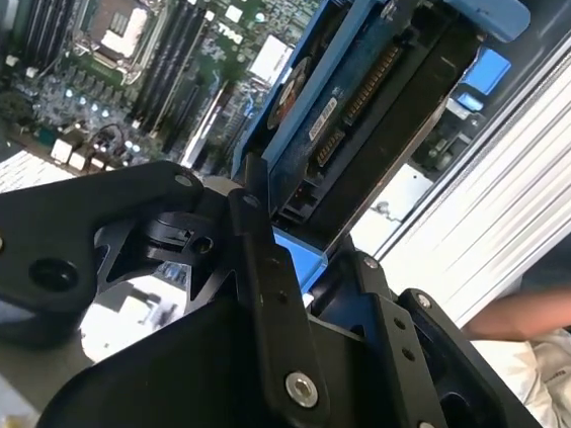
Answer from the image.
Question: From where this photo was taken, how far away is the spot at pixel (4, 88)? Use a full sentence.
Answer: Looking through the camera, the spot at pixel (4, 88) is about 0.423 meters away.

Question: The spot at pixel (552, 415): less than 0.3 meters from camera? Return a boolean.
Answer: False

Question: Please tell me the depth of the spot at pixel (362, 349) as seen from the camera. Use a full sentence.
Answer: In camera coordinates, the spot at pixel (362, 349) has a depth of 0.090 meters.

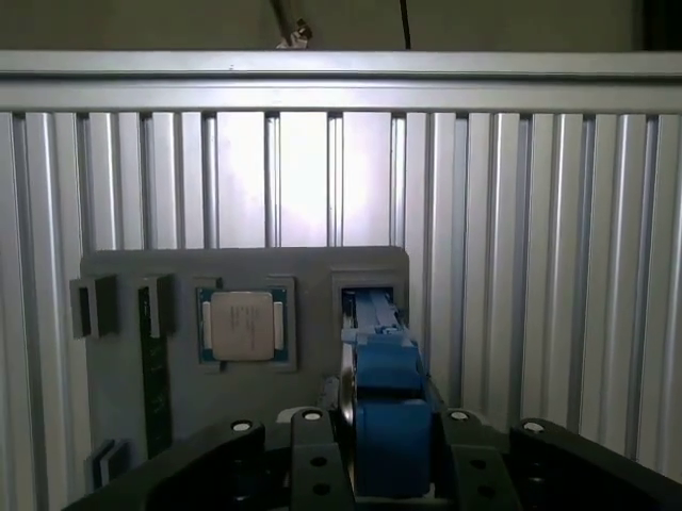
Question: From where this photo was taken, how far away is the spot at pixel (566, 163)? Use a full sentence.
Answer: Looking through the camera, the spot at pixel (566, 163) is about 0.263 meters away.

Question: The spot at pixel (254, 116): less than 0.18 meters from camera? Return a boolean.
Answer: False

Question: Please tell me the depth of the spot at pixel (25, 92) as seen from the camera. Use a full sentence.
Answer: In camera coordinates, the spot at pixel (25, 92) has a depth of 0.257 meters.

